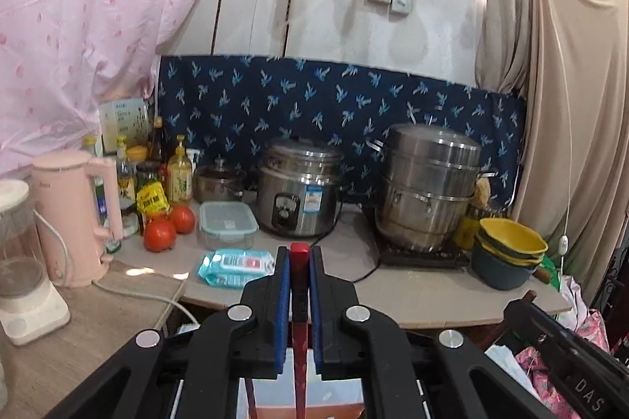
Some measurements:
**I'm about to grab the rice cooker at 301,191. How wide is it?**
My estimate is 23.0 cm.

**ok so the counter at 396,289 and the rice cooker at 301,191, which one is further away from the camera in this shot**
The more distant is the rice cooker.

